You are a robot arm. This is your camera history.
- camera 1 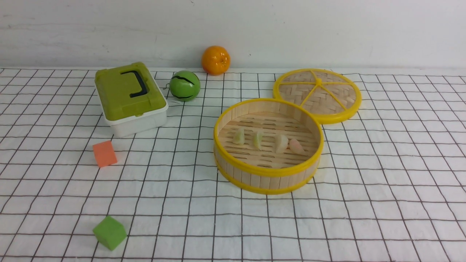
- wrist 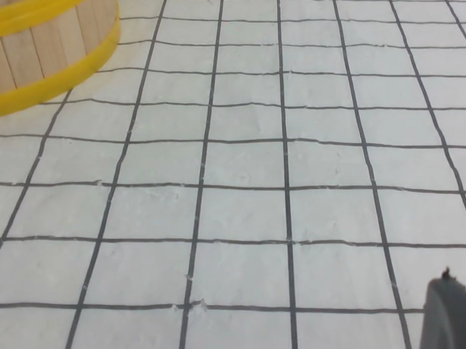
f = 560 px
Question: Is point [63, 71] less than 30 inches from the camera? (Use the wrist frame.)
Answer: Yes.

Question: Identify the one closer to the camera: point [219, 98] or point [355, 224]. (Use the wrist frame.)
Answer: Point [355, 224].

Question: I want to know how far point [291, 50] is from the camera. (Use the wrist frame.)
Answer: About 17 inches.

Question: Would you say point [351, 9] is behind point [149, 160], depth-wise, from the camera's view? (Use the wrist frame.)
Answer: Yes.

